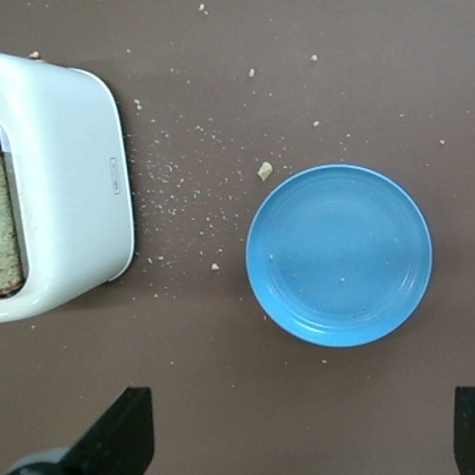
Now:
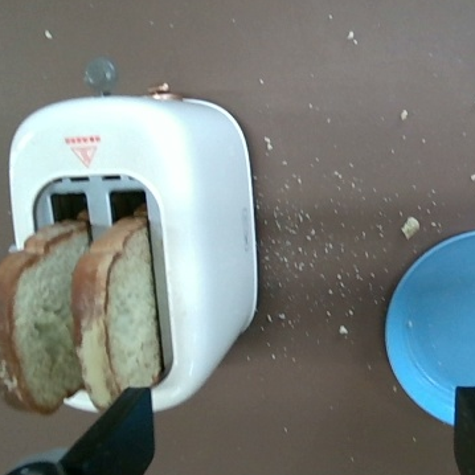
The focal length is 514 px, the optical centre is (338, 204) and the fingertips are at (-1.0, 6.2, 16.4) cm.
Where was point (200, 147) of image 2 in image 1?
[48, 90]
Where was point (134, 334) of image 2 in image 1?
out of view
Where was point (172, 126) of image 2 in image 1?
[20, 72]
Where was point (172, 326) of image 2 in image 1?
[26, 239]
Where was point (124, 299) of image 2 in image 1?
out of view
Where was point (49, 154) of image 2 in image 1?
out of view
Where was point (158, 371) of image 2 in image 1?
[16, 280]
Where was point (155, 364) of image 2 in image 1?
[13, 273]
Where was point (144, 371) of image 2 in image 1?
out of view
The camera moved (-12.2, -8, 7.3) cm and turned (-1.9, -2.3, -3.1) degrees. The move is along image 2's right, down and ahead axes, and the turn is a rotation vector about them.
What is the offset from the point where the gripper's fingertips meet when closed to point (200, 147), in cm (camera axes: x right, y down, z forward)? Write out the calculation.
Same point in image 1: (48, 90)
Lens distortion: small
Without the rotation = (48, 90) rotated by (1.9, 2.3, 3.1) degrees = (79, 60)
Parallax in x = 79 - 200 = -121 px
Pixels from centre = 79 - 338 = -259 px
Depth = (focal length × move right - pixels from centre × move ahead) / parallax = (514 × (-12.2) - (-259) × 7.3) / (-121) = (-6270.8 - (-1890.7)) / (-121) = -4380.1 / (-121) = 36.2 cm
Right of the camera = (x - centre x) × depth / focal length = (200 - 338) × 36.2 / 514 = -9.7 cm
Down from the camera = (y - centre y) × depth / focal length = (147 - 204) × 36.2 / 514 = -4.0 cm
From the fingertips = (right, down, depth) - fingertips = (-9.7, -4.0, 36.2) - (-1.0, 6.2, 16.4) = (-8.7, -10.2, 19.8) cm
If I closed now, would that point be between the fingertips? no
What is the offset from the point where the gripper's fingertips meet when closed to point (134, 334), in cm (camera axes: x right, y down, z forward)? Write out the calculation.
Same point in image 1: out of view, so can't triangulate
Estimated depth ≈ 31.8 cm
Right of the camera = (x - centre x) × depth / focal length = (134 - 338) × 31.8 / 514 = -12.6 cm
Down from the camera = (y - centre y) × depth / focal length = (334 - 204) × 31.8 / 514 = 8.0 cm
From the fingertips = (right, down, depth) - fingertips = (-12.6, 8.0, 31.8) - (-1.0, 6.2, 16.4) = (-11.6, 1.8, 15.4) cm
If I closed now, would that point be between the fingertips? no
